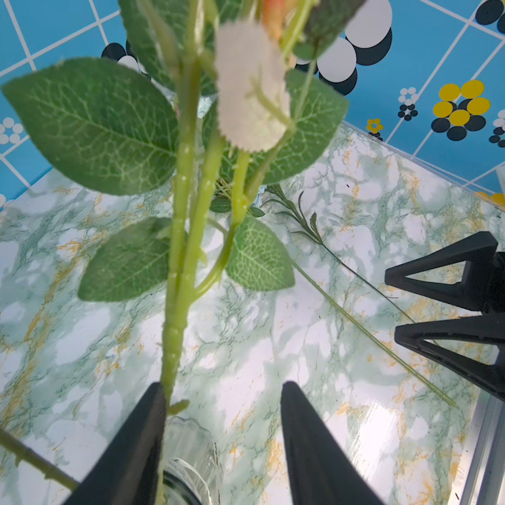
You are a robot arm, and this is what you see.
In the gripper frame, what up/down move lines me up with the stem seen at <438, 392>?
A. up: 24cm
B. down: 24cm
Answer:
B. down: 24cm
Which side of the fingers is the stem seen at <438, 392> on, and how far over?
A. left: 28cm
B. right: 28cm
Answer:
B. right: 28cm
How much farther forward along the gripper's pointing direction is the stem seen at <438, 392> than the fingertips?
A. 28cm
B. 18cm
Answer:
B. 18cm
